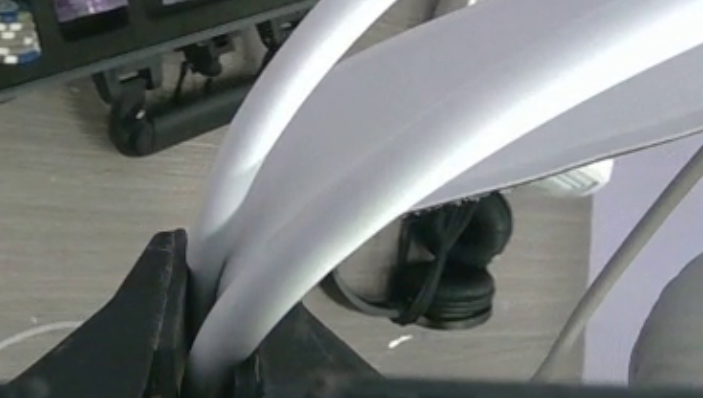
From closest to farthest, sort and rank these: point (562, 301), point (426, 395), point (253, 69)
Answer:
point (426, 395) → point (253, 69) → point (562, 301)

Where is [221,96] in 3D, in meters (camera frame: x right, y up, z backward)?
(-0.081, 0.063, -0.501)

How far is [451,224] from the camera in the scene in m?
0.64

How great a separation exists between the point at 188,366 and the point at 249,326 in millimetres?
11

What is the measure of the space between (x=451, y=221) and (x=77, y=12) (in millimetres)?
341

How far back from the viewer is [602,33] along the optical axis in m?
0.08

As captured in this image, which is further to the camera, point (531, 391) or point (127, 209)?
point (127, 209)

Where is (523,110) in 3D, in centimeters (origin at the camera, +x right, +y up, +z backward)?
(1.6, 0.8, -8.1)

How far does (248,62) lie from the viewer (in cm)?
53.5

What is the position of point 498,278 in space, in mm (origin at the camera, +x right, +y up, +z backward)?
(125, -69, -762)

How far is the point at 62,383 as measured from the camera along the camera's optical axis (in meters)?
0.08

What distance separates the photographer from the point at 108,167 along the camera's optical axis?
1.545 feet

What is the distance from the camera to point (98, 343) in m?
0.09

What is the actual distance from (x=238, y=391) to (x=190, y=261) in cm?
3.5

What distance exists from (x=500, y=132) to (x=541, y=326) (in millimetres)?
757

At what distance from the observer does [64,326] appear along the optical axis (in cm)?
45.3

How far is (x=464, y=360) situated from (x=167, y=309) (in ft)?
2.12

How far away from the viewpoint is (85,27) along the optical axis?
402 mm

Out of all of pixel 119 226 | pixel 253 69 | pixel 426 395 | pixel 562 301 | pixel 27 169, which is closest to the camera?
pixel 426 395

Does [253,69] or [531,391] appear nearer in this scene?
[531,391]

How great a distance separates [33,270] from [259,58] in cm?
20.2

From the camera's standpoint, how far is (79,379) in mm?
80
